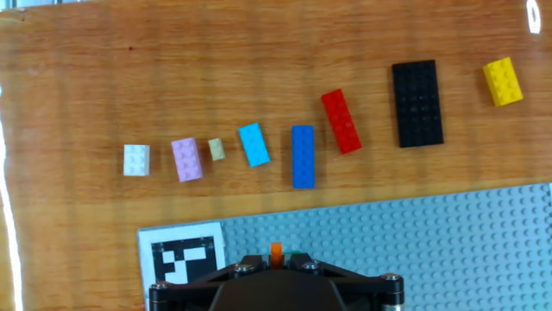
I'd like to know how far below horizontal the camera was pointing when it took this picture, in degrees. 86
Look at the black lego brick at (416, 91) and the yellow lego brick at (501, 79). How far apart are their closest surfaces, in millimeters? 33
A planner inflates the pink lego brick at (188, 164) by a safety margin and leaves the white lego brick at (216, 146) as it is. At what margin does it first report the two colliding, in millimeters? 11
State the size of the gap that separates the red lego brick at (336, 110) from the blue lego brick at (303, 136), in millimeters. 13
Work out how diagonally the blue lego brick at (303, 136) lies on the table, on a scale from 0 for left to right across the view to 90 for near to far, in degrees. 90
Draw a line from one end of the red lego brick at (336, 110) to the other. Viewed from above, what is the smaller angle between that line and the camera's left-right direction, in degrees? 71
